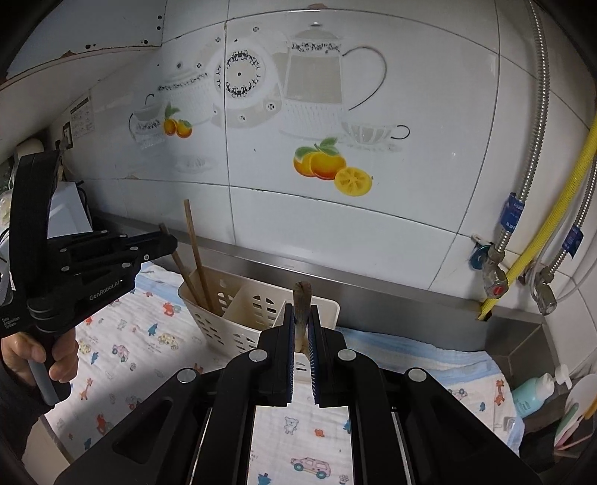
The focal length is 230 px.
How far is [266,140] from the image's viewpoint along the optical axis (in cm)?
26.3

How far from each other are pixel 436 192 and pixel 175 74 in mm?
396

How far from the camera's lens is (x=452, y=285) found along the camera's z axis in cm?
30.2

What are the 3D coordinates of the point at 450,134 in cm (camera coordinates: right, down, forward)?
(17.0, -13.3, 18.7)

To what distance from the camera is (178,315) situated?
39.0 centimetres

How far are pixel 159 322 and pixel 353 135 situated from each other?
0.447 m

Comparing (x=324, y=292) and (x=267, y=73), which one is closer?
(x=267, y=73)

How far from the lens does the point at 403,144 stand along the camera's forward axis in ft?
0.711

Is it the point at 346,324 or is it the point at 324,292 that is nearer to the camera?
the point at 324,292

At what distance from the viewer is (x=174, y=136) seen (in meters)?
0.290

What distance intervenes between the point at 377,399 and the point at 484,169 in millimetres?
280

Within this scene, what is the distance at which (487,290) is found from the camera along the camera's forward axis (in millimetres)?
209

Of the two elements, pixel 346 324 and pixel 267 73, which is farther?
pixel 346 324

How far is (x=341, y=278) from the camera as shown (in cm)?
33.9

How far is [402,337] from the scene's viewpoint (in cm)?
36.4

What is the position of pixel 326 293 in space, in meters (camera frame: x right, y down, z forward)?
(0.044, 0.061, 0.353)

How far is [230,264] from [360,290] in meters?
0.216

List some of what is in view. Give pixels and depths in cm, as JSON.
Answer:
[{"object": "cream slotted utensil holder", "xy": [243, 317], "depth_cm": 31.7}, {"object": "chopstick", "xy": [301, 302], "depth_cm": 11.9}, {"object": "white cloth", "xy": [123, 347], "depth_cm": 31.3}]
